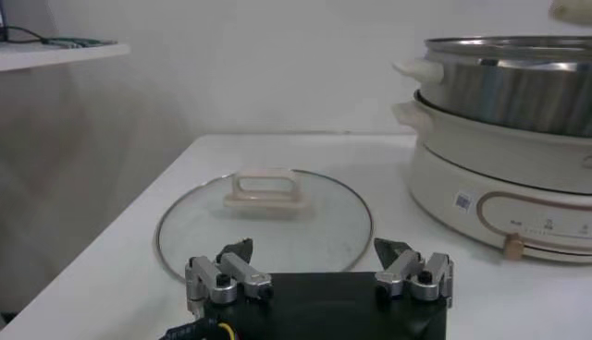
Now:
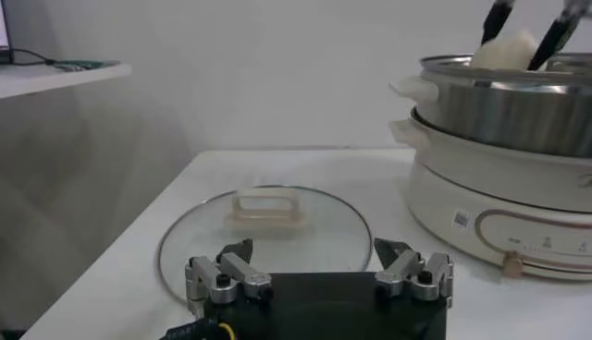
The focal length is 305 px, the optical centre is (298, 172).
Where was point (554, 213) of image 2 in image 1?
[557, 195]
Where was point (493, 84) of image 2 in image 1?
[500, 62]
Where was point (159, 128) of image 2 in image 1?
[158, 111]
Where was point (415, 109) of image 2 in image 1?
[419, 91]
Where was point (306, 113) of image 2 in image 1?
[307, 97]
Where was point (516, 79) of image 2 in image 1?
[525, 57]
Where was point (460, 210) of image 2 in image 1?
[461, 192]
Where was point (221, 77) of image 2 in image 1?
[221, 58]
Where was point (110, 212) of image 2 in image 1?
[109, 195]
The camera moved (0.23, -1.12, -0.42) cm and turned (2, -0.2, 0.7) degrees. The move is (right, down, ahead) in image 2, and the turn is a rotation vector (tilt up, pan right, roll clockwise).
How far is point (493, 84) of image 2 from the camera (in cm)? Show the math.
Same point in image 1: (500, 62)
Lens distortion: small
Corrected for the turn = (500, 62) rotated by (-2, 0.2, -0.7) degrees = (498, 71)
Shift in y = 71 - 84 = -13 px
Pixels from centre = 71 - 172 = -101 px
Depth = (focal length * move down - pixels from centre * move ahead) / shift = (305 * (-1.12) - (-101) * (-0.42)) / (-13) = (-341.6 - 42.42) / (-13) = -384.02 / (-13) = 29.5 cm
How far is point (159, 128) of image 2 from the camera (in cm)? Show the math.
Same point in image 1: (158, 111)
Lens distortion: small
Corrected for the turn = (158, 111) rotated by (-2, 0.2, -0.7) degrees = (159, 124)
Shift in y = 124 - 128 = -4 px, too small to triangulate
Depth ~ 73.8 cm
